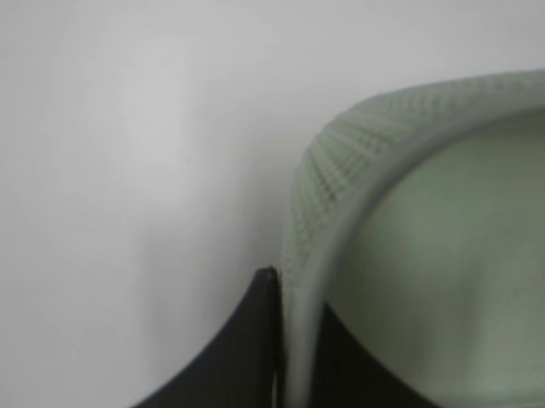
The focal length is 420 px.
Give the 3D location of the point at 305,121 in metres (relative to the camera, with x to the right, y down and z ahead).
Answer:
(0.015, -0.036, 0.210)

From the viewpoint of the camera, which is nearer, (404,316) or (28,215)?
(404,316)

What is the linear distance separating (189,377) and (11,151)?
173 mm

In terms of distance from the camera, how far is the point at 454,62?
21.6 cm

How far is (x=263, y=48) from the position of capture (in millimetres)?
204

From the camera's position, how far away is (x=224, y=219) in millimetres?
211

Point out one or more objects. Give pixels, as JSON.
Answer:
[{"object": "basket wall", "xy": [341, 170]}]

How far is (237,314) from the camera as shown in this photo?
0.09 m

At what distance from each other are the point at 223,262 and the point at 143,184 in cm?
5.5

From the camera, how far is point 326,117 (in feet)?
0.69

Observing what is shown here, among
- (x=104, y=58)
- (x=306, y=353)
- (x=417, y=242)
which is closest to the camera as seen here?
(x=306, y=353)

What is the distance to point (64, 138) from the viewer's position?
0.20m

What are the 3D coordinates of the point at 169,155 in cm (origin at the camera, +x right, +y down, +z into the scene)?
(-5.1, -1.8, 20.4)

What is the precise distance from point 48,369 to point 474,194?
0.699 ft

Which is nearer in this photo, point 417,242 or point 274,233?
point 417,242

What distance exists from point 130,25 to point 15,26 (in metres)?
0.05

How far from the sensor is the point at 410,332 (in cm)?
17.3

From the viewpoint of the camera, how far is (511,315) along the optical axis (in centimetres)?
17.8
